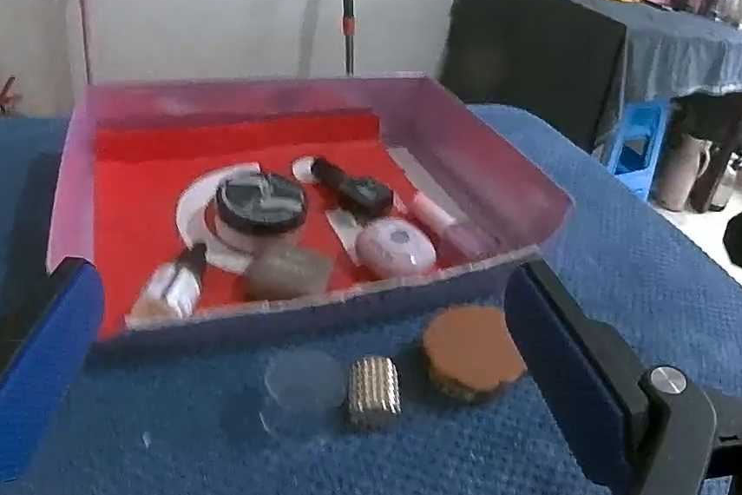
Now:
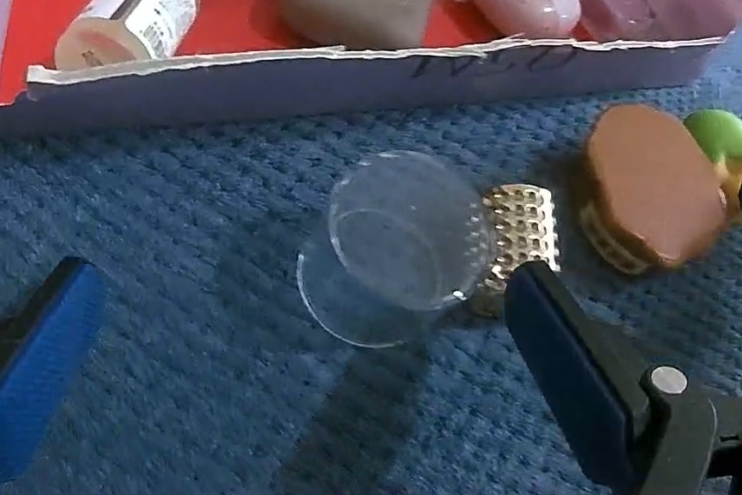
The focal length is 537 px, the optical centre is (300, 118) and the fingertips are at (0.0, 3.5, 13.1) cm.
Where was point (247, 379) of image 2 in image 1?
[236, 462]
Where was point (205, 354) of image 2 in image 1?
[215, 452]
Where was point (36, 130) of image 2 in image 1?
[125, 351]
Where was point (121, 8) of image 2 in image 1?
[164, 293]
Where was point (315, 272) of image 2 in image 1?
[269, 414]
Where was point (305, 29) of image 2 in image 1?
[259, 295]
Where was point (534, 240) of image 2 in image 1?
[380, 386]
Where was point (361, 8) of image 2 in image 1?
[289, 281]
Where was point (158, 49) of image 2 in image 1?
[183, 312]
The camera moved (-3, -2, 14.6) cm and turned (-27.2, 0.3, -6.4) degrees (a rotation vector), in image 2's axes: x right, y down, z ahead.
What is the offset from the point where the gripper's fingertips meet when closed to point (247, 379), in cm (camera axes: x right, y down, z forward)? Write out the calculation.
Match in image 1: (236, 462)
Lens distortion: too large to triangulate
Estimated depth ~ 11.4 cm
Right of the camera ~ -1.2 cm
Down from the camera ~ 6.1 cm
Offset = (right, down, depth) - fingertips = (-1.2, 6.1, 11.4) - (0.0, 3.5, 13.1) = (-1.2, 2.6, -1.7) cm
Between the fingers? no
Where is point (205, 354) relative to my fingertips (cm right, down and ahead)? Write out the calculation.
Match in image 1: (215, 452)
Lens distortion: too large to triangulate
Estimated depth ~ 11.6 cm
Right of the camera ~ -2.2 cm
Down from the camera ~ 5.5 cm
Offset = (right, down, depth) - fingertips = (-2.2, 5.5, 11.6) - (0.0, 3.5, 13.1) = (-2.2, 2.0, -1.5) cm
Between the fingers? maybe
